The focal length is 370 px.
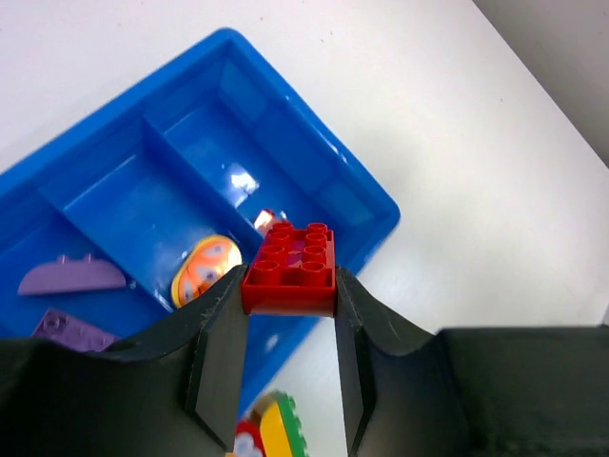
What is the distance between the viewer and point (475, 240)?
0.427m

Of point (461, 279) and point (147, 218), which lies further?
point (461, 279)

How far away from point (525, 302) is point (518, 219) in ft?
0.330

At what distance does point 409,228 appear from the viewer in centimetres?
39.8

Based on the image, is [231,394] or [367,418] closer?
[367,418]

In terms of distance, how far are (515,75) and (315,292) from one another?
531mm

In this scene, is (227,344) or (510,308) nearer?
(227,344)

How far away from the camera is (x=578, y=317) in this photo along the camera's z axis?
0.464 metres

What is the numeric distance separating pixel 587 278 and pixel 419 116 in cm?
31.2

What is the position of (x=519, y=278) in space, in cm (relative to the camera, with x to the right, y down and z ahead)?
(25.1, 5.9, 44.1)

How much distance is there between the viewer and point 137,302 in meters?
0.286

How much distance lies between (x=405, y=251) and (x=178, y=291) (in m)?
0.232

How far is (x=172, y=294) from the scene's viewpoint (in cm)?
26.7

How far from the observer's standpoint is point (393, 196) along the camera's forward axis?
15.65 inches

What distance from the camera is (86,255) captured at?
0.255 m

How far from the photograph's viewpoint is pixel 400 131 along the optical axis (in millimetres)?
418

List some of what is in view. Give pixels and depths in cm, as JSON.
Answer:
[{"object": "red lego", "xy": [290, 269], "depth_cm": 13.5}]

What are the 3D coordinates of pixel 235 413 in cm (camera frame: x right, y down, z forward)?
(-2.2, 5.7, 11.4)
